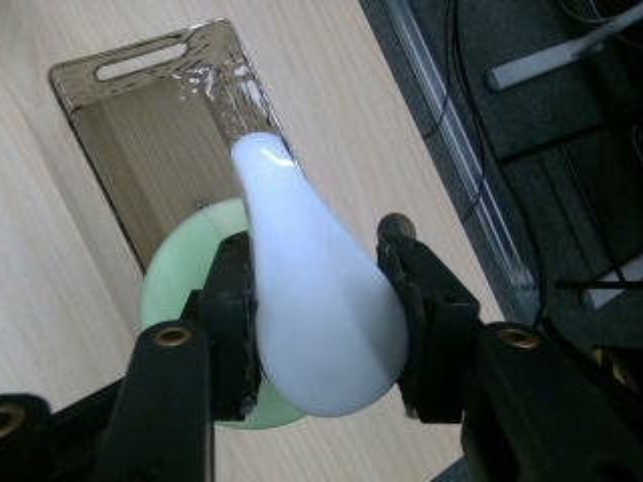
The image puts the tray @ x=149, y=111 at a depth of 40.4 cm.
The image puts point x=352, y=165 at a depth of 47.9 cm.
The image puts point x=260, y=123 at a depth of 40.2 cm.
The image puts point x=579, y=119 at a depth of 150.1 cm.
